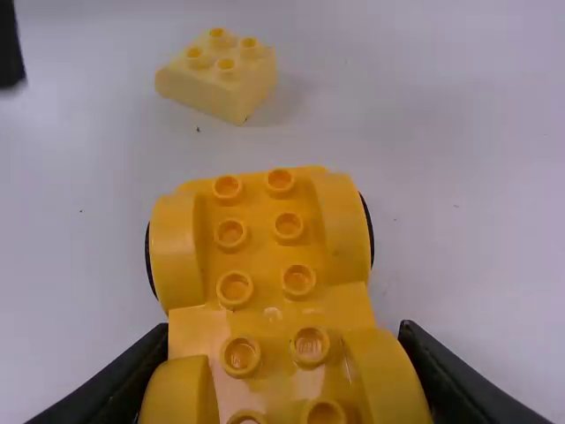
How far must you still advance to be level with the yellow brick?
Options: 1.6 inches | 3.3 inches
3.3 inches
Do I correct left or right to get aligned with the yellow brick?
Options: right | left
left
